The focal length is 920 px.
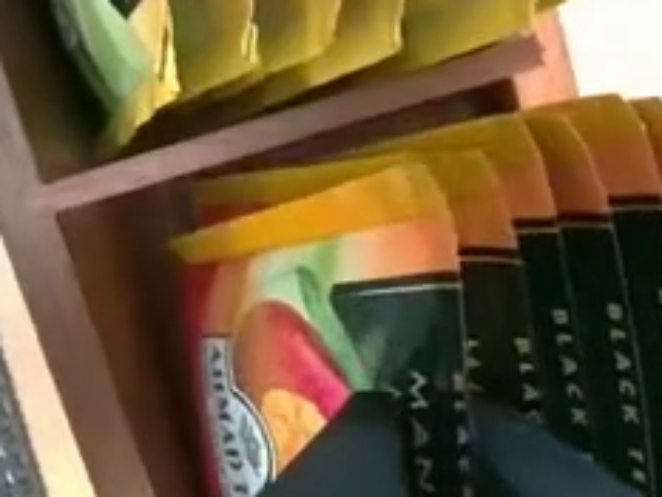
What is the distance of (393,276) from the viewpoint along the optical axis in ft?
0.33

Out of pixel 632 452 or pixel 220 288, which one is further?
pixel 220 288

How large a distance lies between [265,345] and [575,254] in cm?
4.0

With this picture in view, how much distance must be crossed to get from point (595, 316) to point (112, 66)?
2.55 inches

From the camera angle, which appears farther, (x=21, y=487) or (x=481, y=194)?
(x=21, y=487)

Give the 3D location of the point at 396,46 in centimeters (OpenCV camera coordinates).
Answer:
(0.7, -2.1, 9.8)

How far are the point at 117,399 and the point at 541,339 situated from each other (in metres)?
0.06

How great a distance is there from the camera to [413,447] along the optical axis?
0.10 meters

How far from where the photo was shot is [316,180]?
0.11 meters

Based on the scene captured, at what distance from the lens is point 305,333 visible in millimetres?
111

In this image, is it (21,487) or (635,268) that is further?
(21,487)

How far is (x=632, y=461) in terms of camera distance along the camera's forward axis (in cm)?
10.0

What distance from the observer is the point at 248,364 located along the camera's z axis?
11.8 cm

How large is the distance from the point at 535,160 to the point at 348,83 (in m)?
0.02

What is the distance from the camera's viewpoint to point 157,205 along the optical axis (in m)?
0.13

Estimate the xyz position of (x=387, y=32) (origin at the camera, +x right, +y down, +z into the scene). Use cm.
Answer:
(0.6, -2.2, 9.6)

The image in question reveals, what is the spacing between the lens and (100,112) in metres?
0.13

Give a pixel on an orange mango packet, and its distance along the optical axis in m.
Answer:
(296, 393), 0.113 m
